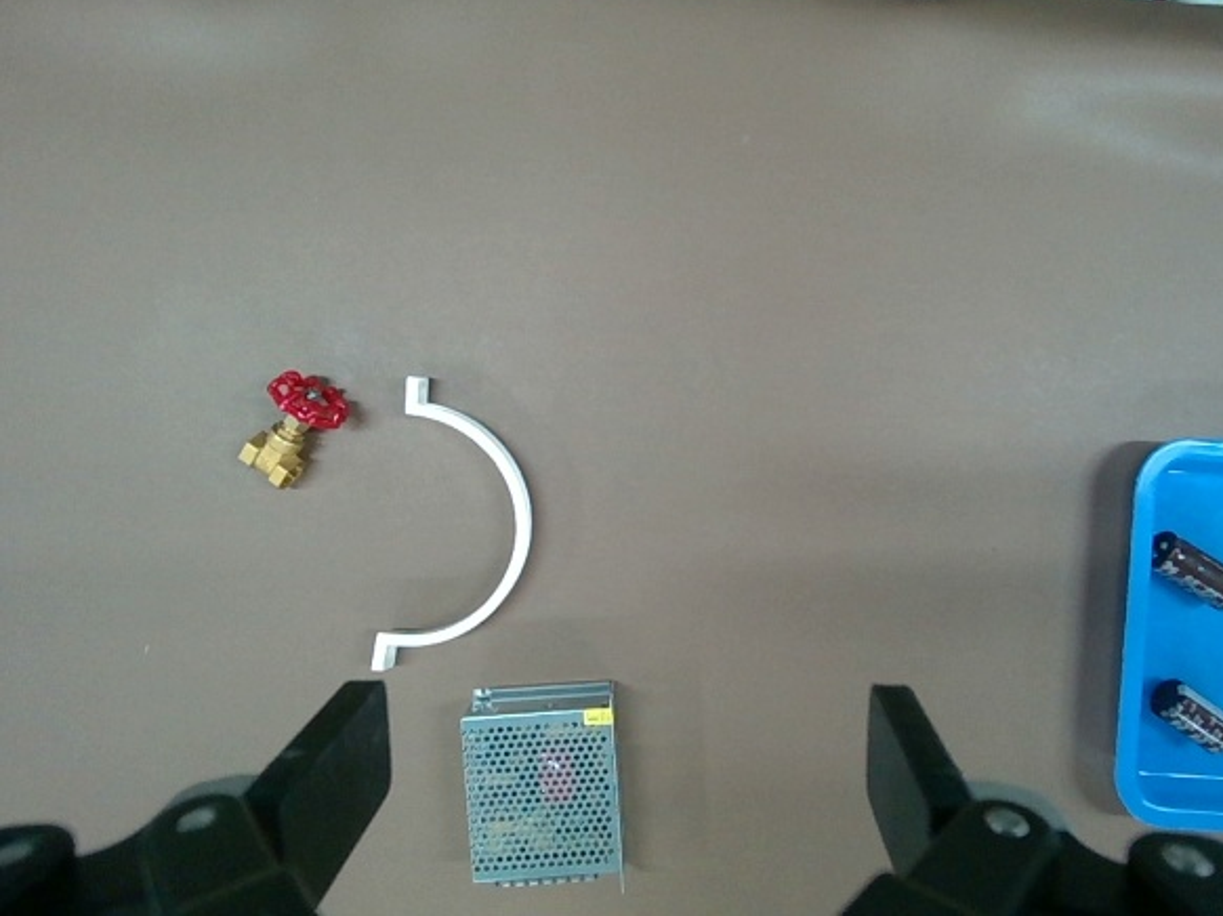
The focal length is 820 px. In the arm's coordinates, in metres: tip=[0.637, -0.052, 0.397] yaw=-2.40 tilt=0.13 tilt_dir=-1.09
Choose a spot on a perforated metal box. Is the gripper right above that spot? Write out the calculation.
Perforated metal box: pixel (539, 742)
Where the gripper would land: (647, 532)
Error right in the image ≈ -0.073 m
Error up in the image ≈ -0.131 m
Image right, in the arm's axes = (cos(yaw), sin(yaw)) = (cos(-2.40), sin(-2.40)) = (-0.737, -0.675)
Image up, in the arm's axes = (-sin(yaw), cos(yaw)) = (0.675, -0.737)
Move = error right × image right + error up × image up = -0.073 × (-0.737, -0.675) + (-0.131) × (0.675, -0.737) = (-0.035, 0.146) m
New position = tip + move = (0.637, -0.052) + (-0.035, 0.146) = (0.602, 0.094) m
Length of the move = √((-0.035)² + 0.146²) = 0.150 m
Lined up (within 0.02 m)? 0.150 ≥ 0.02, so no
